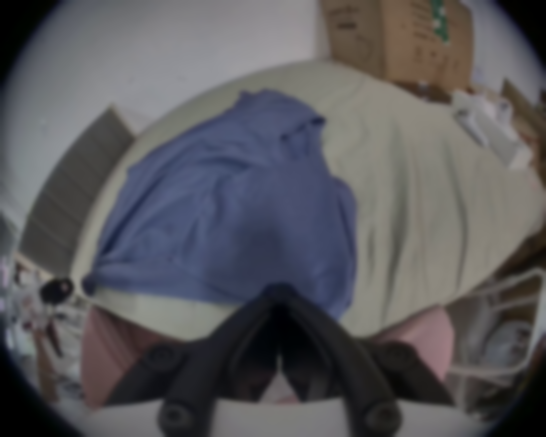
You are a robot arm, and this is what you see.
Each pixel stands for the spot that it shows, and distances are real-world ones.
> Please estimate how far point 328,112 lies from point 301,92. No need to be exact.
Roughly 6 in in a straight line.
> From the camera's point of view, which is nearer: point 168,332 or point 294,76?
Point 168,332 sits closer.
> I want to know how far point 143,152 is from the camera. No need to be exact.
Somewhere near 22 in.
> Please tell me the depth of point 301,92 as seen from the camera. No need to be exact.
15 in, roughly.
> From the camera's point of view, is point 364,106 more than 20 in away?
No
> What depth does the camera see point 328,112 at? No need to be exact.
It's about 12 in away.
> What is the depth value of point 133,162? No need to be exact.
Roughly 21 in.
